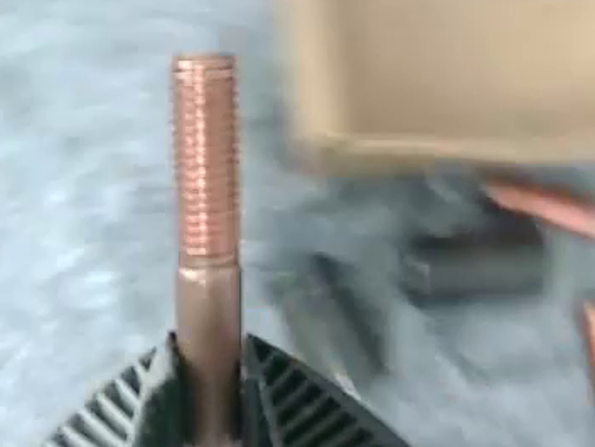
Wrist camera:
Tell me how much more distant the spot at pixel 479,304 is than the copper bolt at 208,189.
6.8 cm
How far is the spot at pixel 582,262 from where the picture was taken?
18.7 cm
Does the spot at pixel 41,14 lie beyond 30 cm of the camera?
nope
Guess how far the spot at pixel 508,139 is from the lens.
18.8 cm
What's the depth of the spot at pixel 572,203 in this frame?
18.7 cm
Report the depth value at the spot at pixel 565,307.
18.6 cm
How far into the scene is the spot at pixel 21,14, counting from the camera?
19.3 cm
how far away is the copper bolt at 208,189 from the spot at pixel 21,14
10.4 cm
